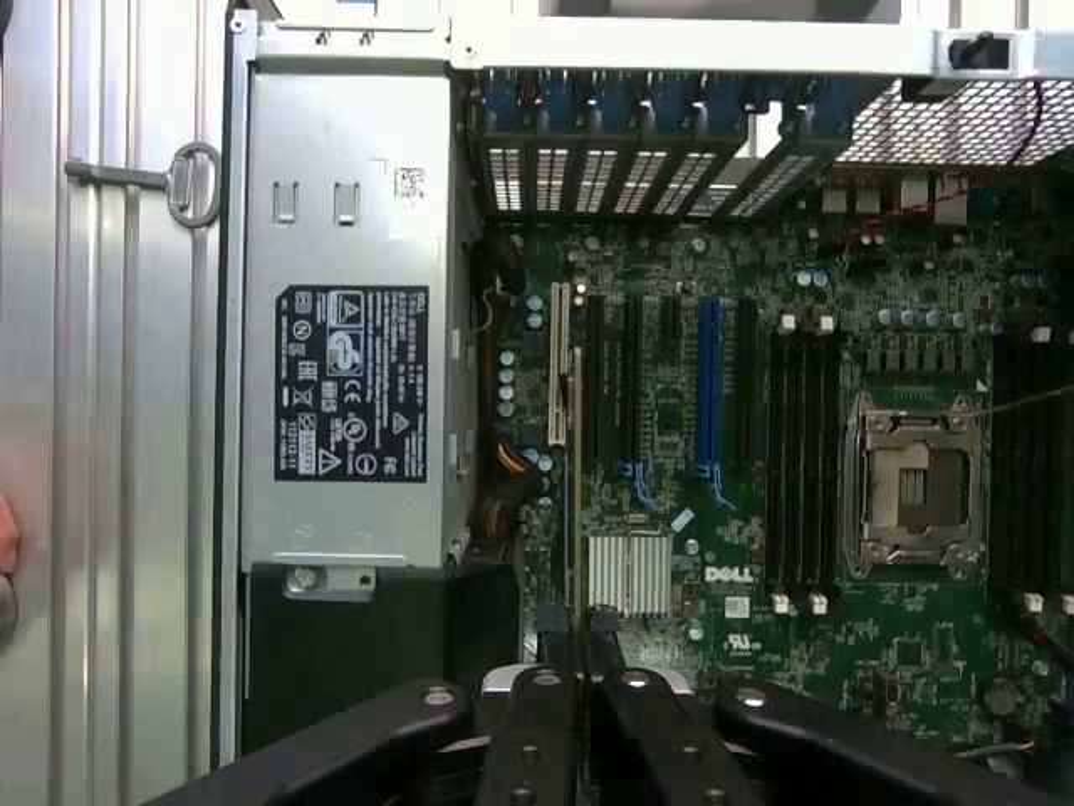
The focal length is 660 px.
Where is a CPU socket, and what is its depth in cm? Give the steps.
Position in the image: (912, 462)
Edge pixels: (912, 562), (914, 411)
Apparent size = √((914 - 912)² + (562 - 411)²) = 151 px
True size ≈ 8.3 cm
Depth = focal length × true size / apparent size = 660 × 8.3 / 151 = 36.3 cm
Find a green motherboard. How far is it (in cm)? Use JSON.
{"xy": [750, 336], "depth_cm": 35.7}
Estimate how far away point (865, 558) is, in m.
0.359
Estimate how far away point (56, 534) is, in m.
0.379
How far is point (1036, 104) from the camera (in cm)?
26.1
